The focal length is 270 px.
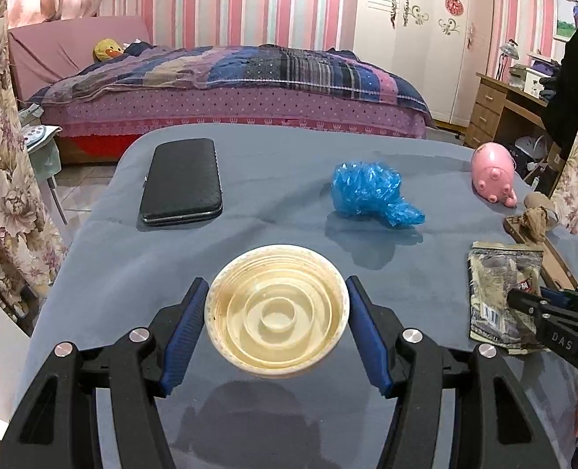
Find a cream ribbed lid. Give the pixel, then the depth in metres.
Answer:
[277,316], 0.111 metres

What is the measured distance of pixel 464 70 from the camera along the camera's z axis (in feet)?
6.663

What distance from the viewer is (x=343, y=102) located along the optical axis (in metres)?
1.068

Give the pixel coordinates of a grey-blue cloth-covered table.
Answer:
(275,181)

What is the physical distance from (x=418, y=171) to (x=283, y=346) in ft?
1.116

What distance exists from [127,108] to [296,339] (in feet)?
4.420

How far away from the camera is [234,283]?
0.115 metres

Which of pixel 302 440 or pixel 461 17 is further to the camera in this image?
pixel 461 17

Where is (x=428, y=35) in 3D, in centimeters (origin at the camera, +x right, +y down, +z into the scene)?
(138.6, -187.3, 185.0)

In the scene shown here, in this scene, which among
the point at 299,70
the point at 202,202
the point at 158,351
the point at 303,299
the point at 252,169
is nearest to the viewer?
the point at 158,351

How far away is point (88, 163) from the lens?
1.277 m

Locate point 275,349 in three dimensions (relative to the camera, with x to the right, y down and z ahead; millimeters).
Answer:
(-5, 46, 103)

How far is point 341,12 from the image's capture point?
2.206m

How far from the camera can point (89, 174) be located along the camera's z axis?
1.230 meters

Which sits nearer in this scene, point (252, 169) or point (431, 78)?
point (252, 169)

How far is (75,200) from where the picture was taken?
105.0 centimetres

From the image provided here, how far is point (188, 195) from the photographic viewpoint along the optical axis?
251 mm

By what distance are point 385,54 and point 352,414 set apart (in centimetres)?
272.6

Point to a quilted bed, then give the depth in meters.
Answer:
[230, 80], 1.005 meters

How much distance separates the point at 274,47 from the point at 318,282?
9.239ft
